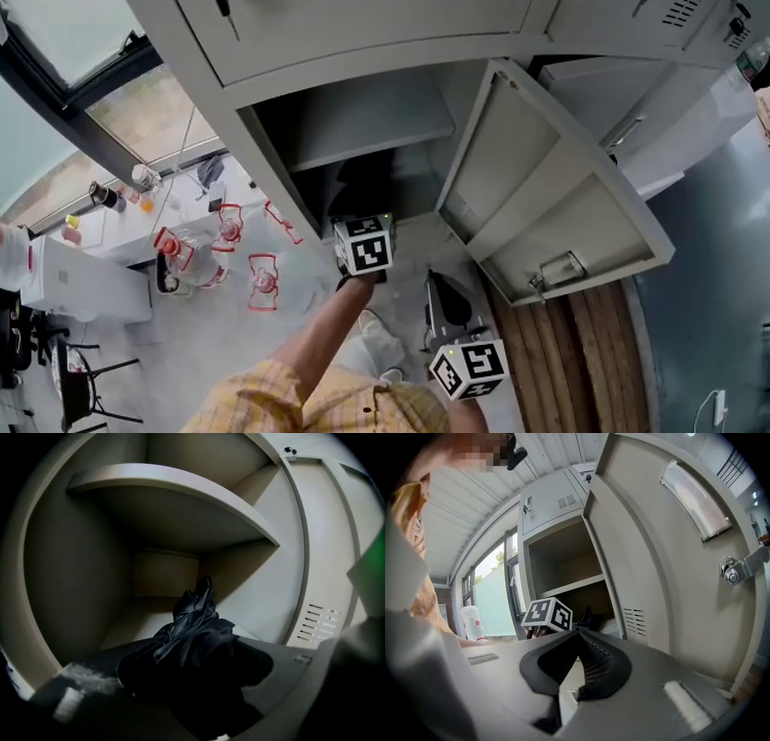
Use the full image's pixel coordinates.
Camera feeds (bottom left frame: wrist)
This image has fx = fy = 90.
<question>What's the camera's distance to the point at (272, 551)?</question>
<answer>The point at (272, 551) sits about 138 mm away.</answer>
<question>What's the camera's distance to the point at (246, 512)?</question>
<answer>The point at (246, 512) sits about 76 mm away.</answer>
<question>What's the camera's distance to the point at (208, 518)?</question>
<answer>The point at (208, 518) sits about 119 mm away.</answer>
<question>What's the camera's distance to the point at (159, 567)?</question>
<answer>The point at (159, 567) sits about 364 mm away.</answer>
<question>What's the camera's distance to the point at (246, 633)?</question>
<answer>The point at (246, 633) sits about 182 mm away.</answer>
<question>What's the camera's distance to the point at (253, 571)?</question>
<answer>The point at (253, 571) sits about 182 mm away.</answer>
